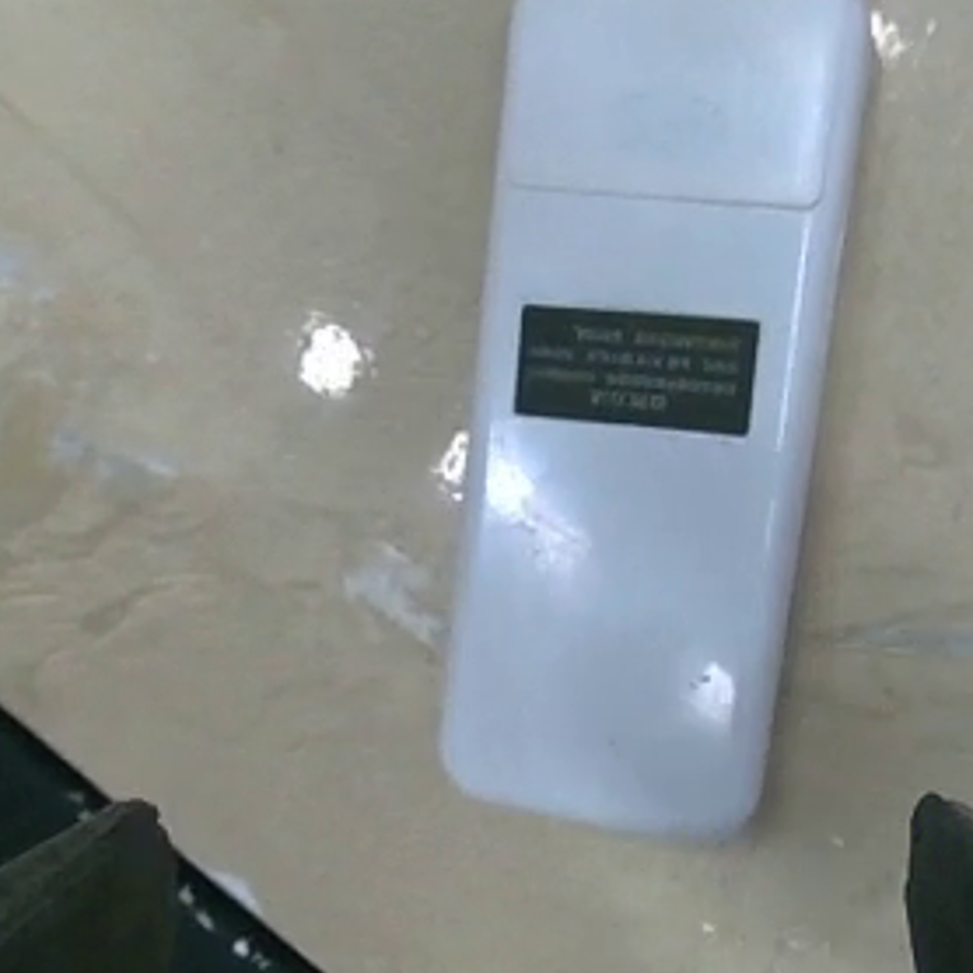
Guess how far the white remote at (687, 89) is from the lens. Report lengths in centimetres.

Somewhere near 20 cm.

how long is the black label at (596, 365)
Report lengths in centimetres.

About 4 cm, I think.

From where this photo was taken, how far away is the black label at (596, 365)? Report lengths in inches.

It's about 8 in away.

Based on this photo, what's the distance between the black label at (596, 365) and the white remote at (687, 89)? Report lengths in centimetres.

They're about 4 cm apart.

